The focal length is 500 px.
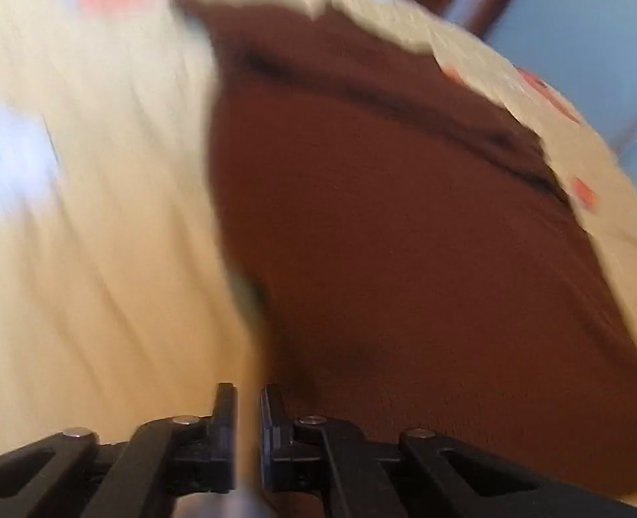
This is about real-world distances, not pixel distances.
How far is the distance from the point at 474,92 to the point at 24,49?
1.713ft

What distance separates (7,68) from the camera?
23.9 cm

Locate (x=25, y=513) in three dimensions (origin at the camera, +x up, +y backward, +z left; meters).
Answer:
(-0.037, -0.056, 0.041)

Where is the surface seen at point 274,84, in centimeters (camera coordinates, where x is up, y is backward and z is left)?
(13.0, -35.5, 3.0)

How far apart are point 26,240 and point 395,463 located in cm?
17.1

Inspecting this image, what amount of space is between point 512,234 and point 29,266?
351 millimetres

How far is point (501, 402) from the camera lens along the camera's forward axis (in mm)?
256

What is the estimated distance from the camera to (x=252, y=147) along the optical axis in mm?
293

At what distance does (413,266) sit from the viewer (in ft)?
0.960

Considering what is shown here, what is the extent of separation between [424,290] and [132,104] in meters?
0.204

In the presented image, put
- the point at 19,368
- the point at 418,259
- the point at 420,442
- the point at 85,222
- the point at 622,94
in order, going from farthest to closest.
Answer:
the point at 622,94
the point at 418,259
the point at 85,222
the point at 19,368
the point at 420,442

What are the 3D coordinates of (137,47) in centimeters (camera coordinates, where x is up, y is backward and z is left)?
(15.3, -31.6, 12.5)

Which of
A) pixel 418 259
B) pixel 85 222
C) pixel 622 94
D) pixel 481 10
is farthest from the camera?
pixel 481 10

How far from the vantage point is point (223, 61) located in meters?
0.348

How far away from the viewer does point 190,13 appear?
14.94 inches

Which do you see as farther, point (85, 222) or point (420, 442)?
point (85, 222)

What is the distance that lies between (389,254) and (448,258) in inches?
2.10

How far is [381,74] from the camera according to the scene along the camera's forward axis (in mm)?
461

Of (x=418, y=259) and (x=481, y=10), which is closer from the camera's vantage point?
(x=418, y=259)

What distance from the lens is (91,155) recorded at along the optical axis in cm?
22.9

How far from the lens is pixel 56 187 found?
0.205 meters

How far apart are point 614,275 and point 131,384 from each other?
0.494m

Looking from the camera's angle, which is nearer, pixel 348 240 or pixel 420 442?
pixel 420 442
